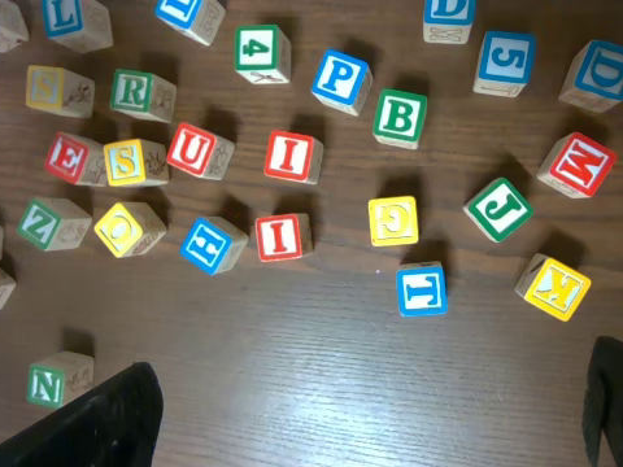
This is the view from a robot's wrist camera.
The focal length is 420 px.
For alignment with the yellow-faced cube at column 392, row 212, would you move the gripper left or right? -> Right
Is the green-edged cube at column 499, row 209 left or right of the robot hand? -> Right
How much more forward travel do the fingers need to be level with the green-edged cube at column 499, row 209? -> ~0.171 m
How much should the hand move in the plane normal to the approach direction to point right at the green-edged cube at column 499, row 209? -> 0.084 m right / 0.024 m down
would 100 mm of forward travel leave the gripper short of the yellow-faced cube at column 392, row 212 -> Yes
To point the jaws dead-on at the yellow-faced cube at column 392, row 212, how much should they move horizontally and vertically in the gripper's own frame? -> 0.019 m right / 0.030 m down
